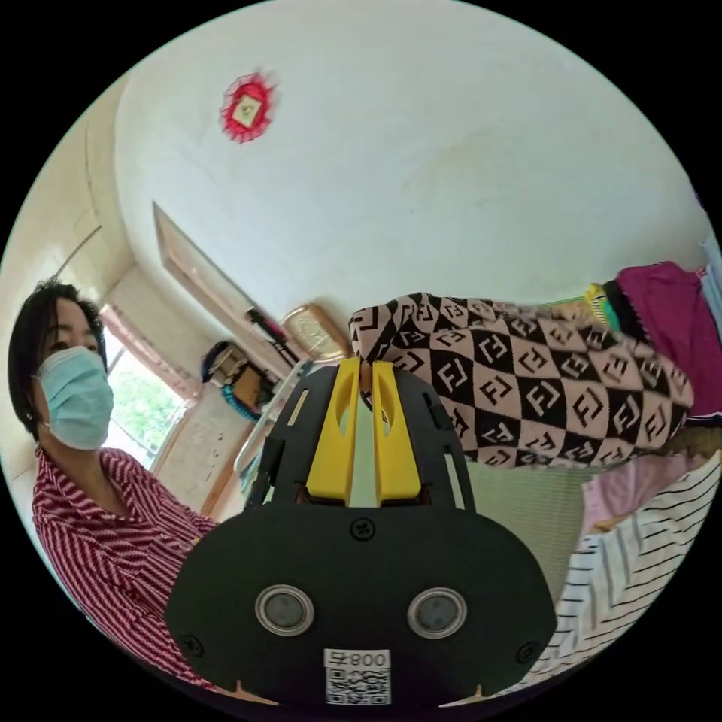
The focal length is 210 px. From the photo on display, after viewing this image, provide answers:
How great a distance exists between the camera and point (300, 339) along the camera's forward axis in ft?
4.334

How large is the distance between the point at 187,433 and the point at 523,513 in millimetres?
3643

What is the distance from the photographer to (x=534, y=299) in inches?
21.60

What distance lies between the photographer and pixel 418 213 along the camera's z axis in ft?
1.749

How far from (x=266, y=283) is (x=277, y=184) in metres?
0.616

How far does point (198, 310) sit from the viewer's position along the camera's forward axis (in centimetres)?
203.3

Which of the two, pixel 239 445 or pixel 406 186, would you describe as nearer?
pixel 406 186

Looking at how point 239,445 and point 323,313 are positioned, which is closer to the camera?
point 323,313

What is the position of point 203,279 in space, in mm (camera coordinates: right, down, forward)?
(-1423, -787, 1477)

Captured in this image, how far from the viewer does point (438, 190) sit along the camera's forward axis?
1.480 ft

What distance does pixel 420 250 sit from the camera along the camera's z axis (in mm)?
630

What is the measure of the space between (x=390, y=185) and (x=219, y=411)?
3402mm

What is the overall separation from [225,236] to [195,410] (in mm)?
2699

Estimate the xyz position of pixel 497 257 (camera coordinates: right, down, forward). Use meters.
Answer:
(0.426, -0.342, 0.525)

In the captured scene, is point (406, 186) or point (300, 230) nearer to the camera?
point (406, 186)

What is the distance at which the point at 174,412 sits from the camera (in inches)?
93.46

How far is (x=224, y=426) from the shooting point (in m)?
2.757

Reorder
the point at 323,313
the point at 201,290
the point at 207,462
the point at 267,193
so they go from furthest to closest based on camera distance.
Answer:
the point at 207,462
the point at 201,290
the point at 323,313
the point at 267,193

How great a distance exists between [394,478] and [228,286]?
1.776m

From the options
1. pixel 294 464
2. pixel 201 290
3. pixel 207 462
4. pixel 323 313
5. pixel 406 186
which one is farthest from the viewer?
pixel 207 462

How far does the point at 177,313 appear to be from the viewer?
7.732 feet

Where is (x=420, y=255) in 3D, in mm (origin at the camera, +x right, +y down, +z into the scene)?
(202, -381, 644)

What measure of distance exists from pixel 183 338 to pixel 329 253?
9.771ft
